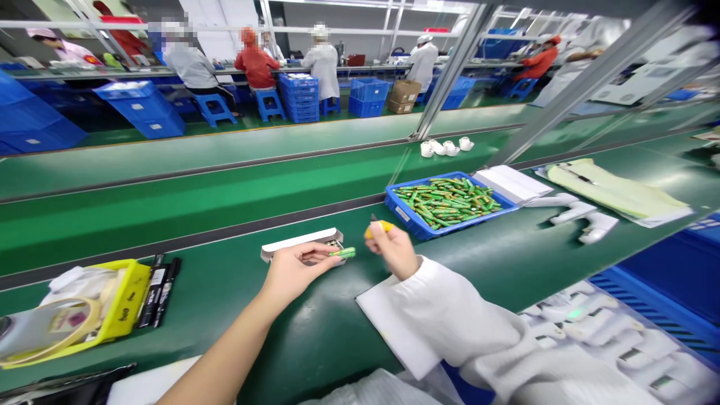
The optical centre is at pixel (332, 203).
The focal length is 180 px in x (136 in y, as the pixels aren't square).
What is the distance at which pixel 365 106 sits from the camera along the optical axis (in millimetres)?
2872

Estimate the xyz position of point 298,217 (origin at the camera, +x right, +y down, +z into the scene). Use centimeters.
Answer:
(-8.4, 4.7, 43.9)

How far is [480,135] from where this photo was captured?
2.688ft

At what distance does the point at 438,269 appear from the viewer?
257 mm

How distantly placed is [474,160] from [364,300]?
2.832ft

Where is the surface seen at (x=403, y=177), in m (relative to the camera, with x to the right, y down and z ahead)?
(0.296, -0.142, 0.732)

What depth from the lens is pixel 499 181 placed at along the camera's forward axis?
43.2 centimetres

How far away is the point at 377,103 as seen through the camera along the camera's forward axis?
2802 millimetres

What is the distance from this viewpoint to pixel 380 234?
268mm

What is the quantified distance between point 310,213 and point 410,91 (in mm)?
3890

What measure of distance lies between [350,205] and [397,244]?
0.232 m

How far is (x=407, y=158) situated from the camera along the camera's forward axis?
2.776 ft

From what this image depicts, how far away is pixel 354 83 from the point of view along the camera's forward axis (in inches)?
104.03

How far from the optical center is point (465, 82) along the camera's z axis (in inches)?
121.85

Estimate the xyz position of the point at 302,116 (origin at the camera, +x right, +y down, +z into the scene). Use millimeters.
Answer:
(-464, -1817, 2783)

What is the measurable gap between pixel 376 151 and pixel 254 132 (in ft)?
1.880

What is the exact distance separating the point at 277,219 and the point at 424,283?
33.3 cm
